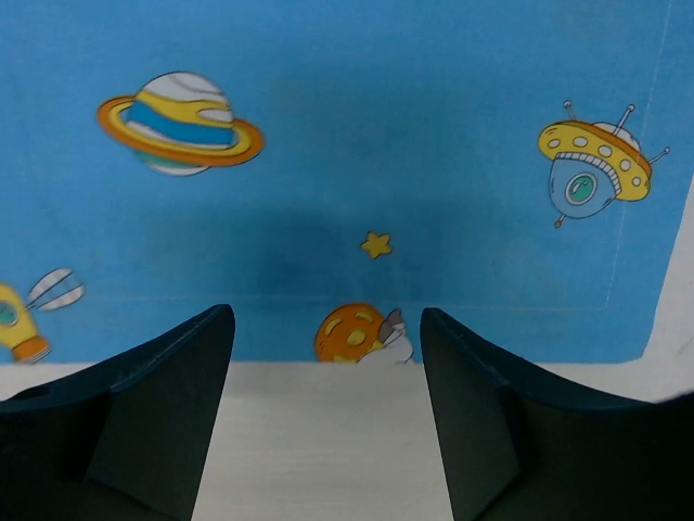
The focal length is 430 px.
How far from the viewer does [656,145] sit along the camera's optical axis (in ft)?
0.578

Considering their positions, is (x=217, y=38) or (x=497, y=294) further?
(x=497, y=294)

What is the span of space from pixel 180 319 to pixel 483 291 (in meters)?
0.133

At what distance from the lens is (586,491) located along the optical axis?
55 mm

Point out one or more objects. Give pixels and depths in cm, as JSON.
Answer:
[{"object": "mat", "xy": [412, 164], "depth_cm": 17.0}]

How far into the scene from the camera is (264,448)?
204 mm

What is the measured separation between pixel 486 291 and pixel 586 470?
5.47 inches

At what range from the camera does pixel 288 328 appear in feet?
0.611

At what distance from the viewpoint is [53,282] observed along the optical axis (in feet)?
0.562

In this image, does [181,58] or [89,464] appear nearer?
[89,464]

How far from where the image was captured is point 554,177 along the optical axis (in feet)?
0.578

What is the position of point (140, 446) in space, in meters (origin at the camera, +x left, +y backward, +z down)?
(0.040, -0.082, 0.035)

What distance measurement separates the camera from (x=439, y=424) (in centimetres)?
12.3

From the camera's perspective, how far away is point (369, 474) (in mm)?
214

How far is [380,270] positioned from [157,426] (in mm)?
112

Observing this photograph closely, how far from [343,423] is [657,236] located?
0.168m

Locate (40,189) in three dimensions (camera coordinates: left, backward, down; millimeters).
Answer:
(115, -160, -30)
